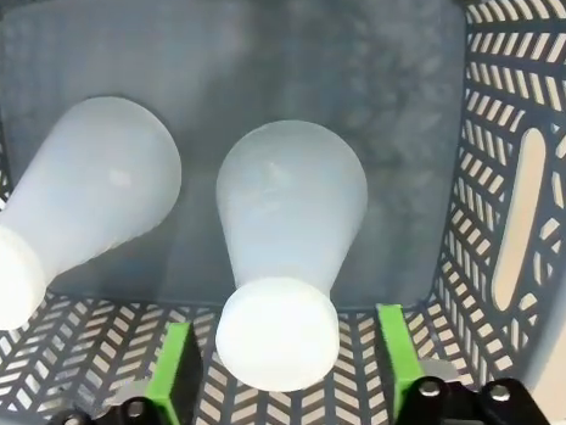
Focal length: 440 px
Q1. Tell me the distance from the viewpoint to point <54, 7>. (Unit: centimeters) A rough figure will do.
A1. 21 cm

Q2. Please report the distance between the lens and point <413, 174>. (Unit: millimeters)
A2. 250 mm

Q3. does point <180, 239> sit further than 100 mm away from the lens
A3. yes

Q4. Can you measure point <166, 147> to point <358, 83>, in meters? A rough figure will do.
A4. 0.11 m

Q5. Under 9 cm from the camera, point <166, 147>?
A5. no

